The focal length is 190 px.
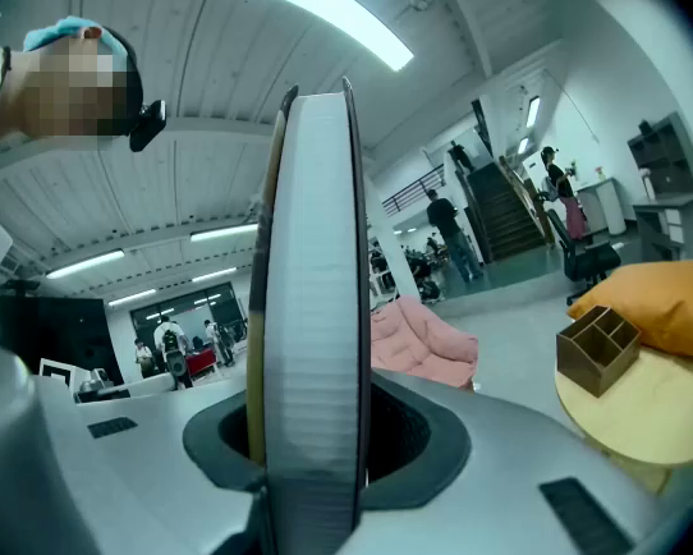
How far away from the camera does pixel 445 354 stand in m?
1.123

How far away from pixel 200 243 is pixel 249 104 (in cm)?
294.8

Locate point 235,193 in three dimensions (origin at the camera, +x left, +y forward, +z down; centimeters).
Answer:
(155.2, 232.8, -119.4)

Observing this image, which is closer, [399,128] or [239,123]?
[239,123]

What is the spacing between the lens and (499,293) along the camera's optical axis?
233.0 centimetres

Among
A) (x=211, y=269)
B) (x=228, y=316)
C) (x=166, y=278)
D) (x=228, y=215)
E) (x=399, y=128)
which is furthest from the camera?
(x=228, y=316)

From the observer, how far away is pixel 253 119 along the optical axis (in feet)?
4.463

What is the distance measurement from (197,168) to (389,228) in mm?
2701

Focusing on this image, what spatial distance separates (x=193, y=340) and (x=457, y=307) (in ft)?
19.867

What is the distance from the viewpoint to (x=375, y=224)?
10.080 feet

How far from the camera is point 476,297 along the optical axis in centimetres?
252.9

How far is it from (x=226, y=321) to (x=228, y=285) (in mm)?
1047

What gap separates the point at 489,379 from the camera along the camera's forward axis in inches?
53.18

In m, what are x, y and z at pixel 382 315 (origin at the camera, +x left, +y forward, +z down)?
(-0.281, 1.466, 0.289)

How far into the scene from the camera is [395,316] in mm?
1464

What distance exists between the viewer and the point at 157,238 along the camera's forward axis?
2.013m

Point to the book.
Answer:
[311,368]

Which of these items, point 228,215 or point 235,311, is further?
point 235,311
